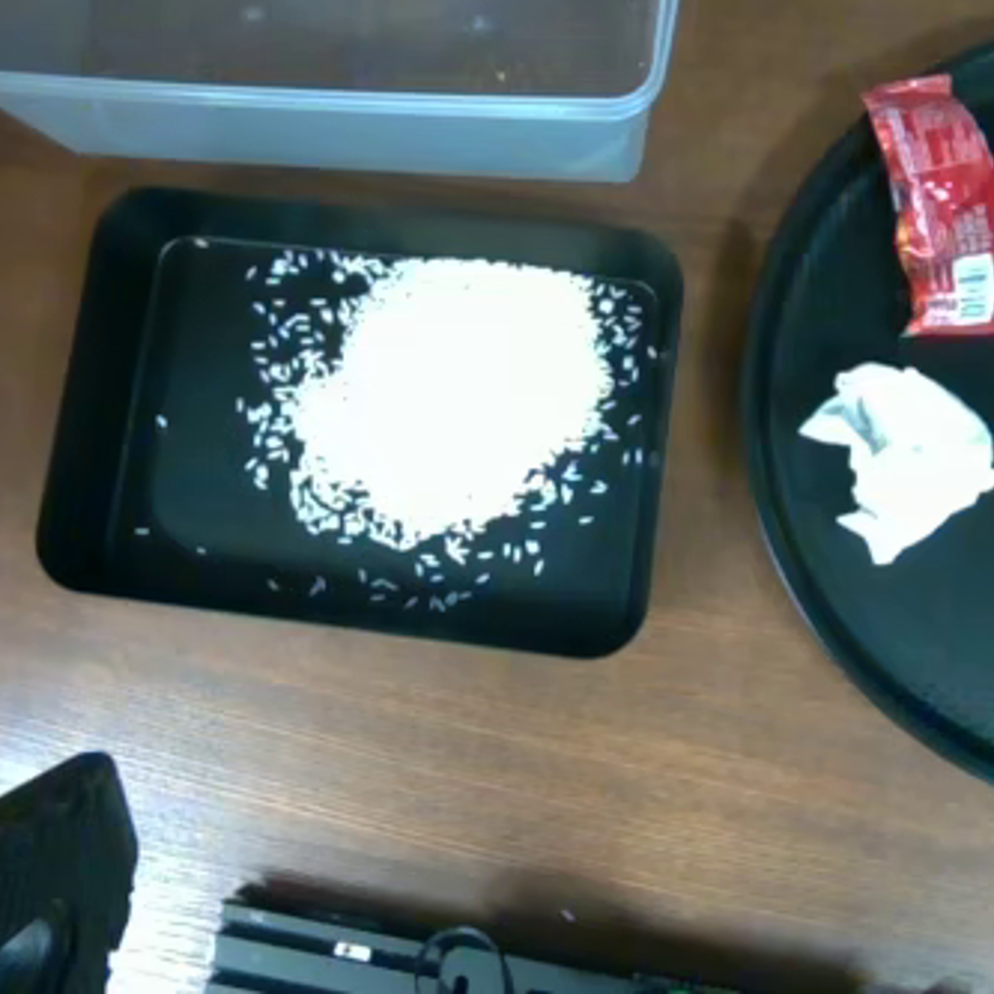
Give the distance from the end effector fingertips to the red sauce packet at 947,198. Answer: 39.7 cm.
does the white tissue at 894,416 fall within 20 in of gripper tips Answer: Yes.
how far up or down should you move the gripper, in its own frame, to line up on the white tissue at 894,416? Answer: Down by 9.7 cm.
